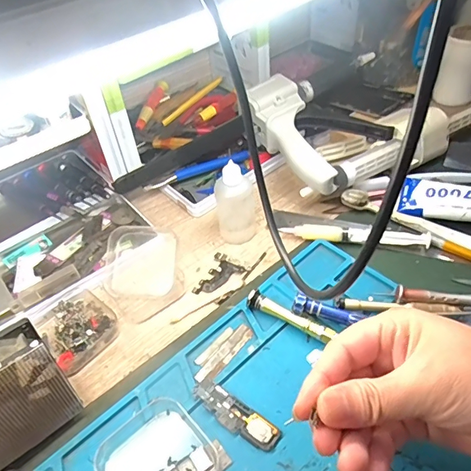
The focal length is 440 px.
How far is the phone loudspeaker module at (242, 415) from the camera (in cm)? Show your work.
Edge pixels: (195, 387), (275, 445)
Real size ~ 6.7 cm
Size in the image = sqrt((275 - 195)**2 + (445 - 387)**2) = 99 px
Distance from the camera = focal length * real size / size in the image = 440 * 6.7 / 99 = 29.8 cm
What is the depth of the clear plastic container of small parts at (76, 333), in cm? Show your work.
Edge pixels: (49, 351), (106, 304)
Real size ~ 5.9 cm
Size in the image = sqrt((106 - 49)**2 + (351 - 304)**2) = 74 px
Distance from the camera = focal length * real size / size in the image = 440 * 5.9 / 74 = 35.1 cm
